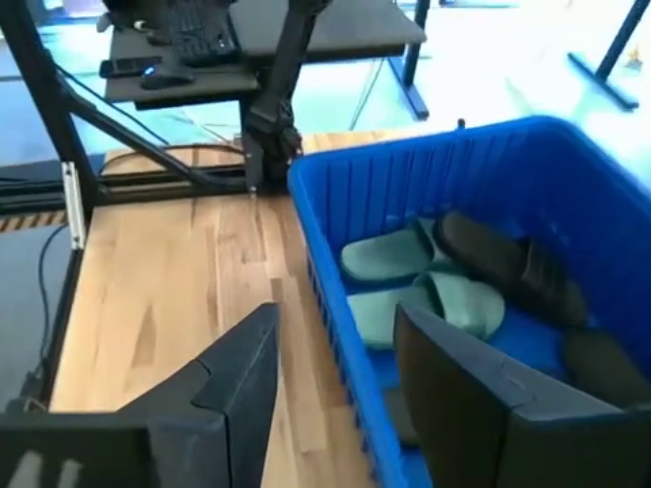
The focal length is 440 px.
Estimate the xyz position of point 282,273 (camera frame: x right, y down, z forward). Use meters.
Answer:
(-0.073, 0.049, 0.739)

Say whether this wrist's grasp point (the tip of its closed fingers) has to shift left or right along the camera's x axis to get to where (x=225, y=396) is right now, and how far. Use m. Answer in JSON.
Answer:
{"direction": "left", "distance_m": 0.018}

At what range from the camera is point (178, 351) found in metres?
0.627

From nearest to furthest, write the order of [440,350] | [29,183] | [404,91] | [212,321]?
[440,350]
[212,321]
[29,183]
[404,91]

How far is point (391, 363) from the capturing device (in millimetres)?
621

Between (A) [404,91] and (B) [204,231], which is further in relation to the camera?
(A) [404,91]

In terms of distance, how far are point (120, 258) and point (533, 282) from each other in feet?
2.150

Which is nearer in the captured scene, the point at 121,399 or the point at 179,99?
the point at 121,399

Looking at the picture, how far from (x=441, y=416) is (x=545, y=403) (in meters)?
0.022

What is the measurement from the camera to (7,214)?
795 mm

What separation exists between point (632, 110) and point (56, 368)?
10.993ft

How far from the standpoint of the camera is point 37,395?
1.867 ft

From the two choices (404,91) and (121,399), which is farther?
(404,91)

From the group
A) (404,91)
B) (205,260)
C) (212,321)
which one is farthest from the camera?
(404,91)

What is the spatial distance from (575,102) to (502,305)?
9.012 feet

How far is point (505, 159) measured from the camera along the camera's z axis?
2.323ft

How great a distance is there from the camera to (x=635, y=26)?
2.889 metres

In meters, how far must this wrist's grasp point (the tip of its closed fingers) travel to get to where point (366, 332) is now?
0.505

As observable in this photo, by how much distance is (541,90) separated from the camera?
9.650 ft

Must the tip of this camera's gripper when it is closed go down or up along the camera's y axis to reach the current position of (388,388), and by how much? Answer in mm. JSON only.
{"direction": "down", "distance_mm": 173}

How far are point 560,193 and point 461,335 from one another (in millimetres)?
699

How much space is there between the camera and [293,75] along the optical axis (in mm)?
751

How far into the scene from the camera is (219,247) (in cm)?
76.8

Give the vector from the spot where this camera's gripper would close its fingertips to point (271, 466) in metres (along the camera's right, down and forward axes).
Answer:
(-0.070, 0.255, 0.424)

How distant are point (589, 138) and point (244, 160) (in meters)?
0.601

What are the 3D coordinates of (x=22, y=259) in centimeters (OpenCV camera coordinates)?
(-53.0, 2.7, 73.3)

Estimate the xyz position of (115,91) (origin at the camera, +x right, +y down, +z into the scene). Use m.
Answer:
(-0.487, -0.354, 0.990)
